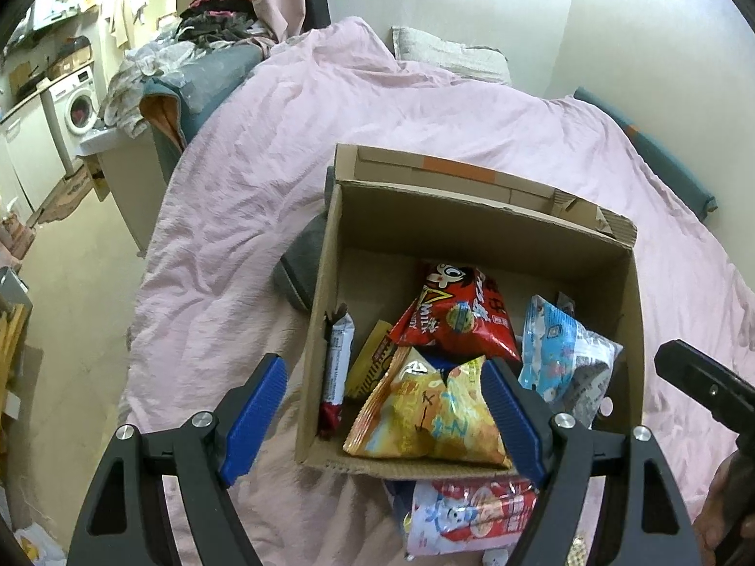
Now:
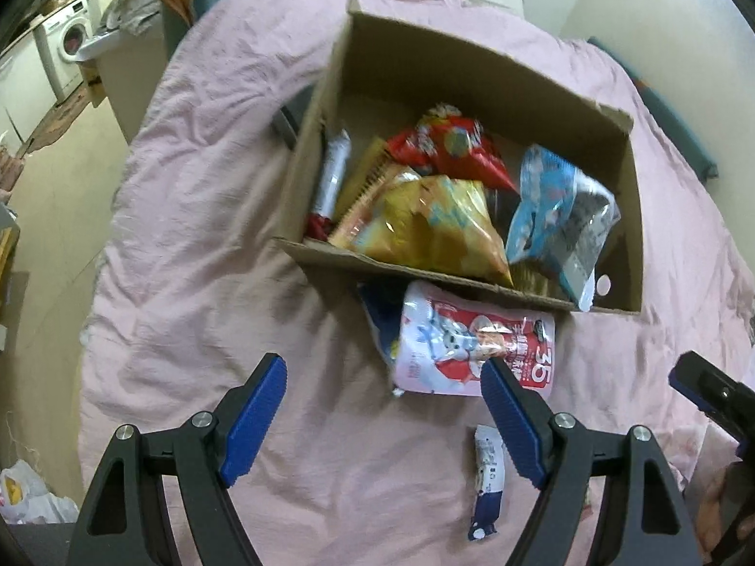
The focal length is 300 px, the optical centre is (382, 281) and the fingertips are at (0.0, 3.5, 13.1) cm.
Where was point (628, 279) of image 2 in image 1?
[629, 404]
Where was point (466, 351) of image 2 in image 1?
[467, 521]
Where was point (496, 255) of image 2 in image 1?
[492, 450]
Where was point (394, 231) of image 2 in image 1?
[401, 440]
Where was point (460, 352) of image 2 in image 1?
[462, 523]
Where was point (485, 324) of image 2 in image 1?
[485, 495]
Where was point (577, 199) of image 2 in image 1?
[576, 371]
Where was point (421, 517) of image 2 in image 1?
out of view
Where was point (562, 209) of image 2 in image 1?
[560, 387]
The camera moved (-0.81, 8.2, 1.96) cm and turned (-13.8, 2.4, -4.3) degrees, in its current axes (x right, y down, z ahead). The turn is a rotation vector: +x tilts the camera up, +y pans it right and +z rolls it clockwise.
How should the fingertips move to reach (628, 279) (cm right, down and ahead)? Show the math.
Same point in image 1: (629, 404)
Lens distortion: too large to triangulate
Depth by eye ≈ 19.9 cm
Right of the camera ≈ 21.9 cm
Down from the camera ≈ -0.1 cm
Offset = (right, down, depth) - fingertips = (21.9, -0.1, 19.9) - (0.0, 3.5, 13.1) = (21.9, -3.6, 6.8) cm
Would closing now pinch that exact spot? no
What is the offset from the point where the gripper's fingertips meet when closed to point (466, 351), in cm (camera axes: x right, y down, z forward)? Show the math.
Same point in image 1: (467, 521)
Lens distortion: too large to triangulate
Depth by eye ≈ 15.6 cm
Right of the camera ≈ 4.6 cm
Down from the camera ≈ 3.8 cm
Offset = (right, down, depth) - fingertips = (4.6, 3.8, 15.6) - (0.0, 3.5, 13.1) = (4.6, 0.3, 2.5) cm
Would closing now pinch that exact spot? no
